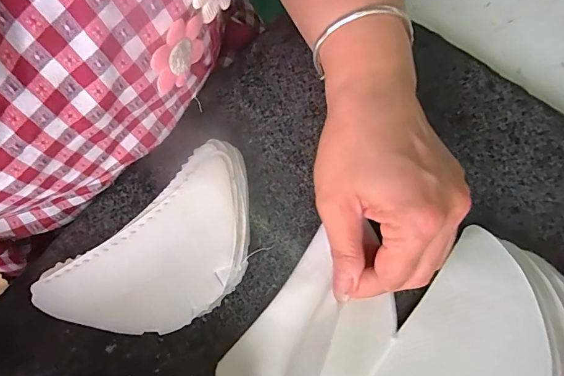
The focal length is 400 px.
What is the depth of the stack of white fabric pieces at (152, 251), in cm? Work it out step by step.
Edges: (46, 314), (242, 156)
True span ≈ 17.2 cm
Span in the image = √((242 - 46)² + (314 - 156)²) = 252 px
Depth = focal length · true span / span in the image = 400 · 17.2 / 252 = 27.3 cm
